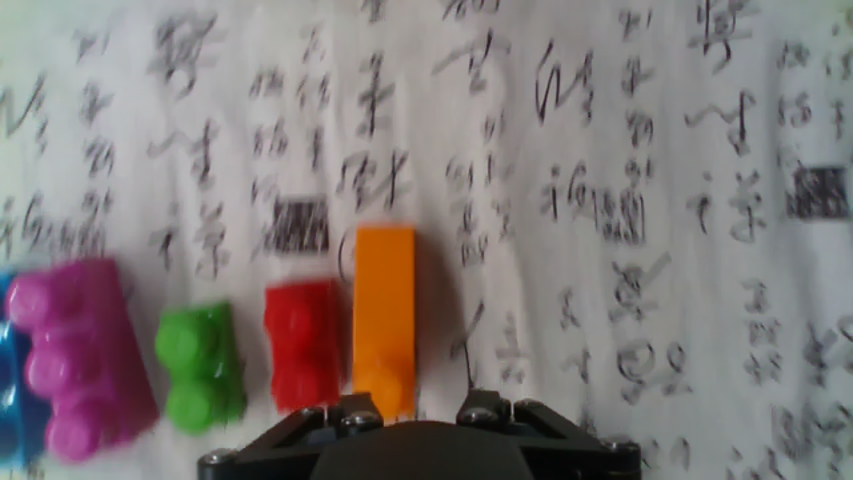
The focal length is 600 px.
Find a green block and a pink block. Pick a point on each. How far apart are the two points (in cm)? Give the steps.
Green block: pixel (200, 367), depth ~ 30.7 cm
Pink block: pixel (77, 354), depth ~ 28.7 cm
Offset in the image plane ~ 5.1 cm
Depth offset = 30.7 - 28.7 = 2.0 cm
Total distance = sqrt(offset in the image plane**2 + depth offset**2) = sqrt(5.1**2 + 2.0**2) = 5.5 cm
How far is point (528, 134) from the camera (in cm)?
35.1
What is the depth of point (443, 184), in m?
0.349
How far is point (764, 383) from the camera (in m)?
0.356
